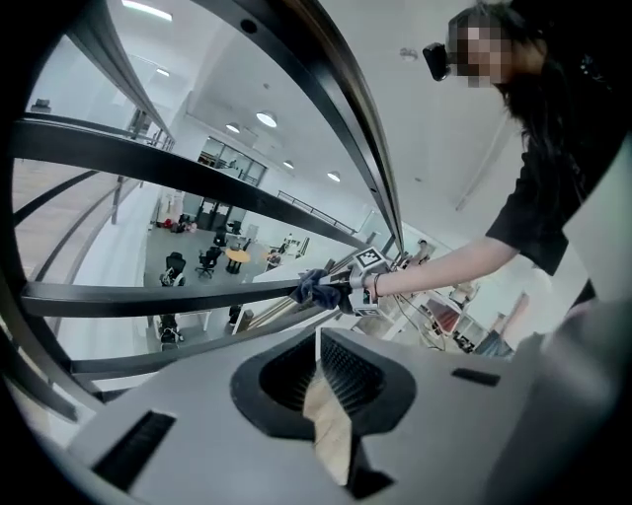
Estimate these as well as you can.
Point 187,249 lies at roughly 4.74 meters from the camera.
Of the cloth @ 317,290 and point 193,261, the one with the larger depth is point 193,261.
Point 350,213 is more remote from the camera than point 237,322 by 3.95 meters.
The depth of point 210,162 is 5.37 meters.
Checking point 204,315 against point 393,203, the farther from the camera turns out to be point 204,315.
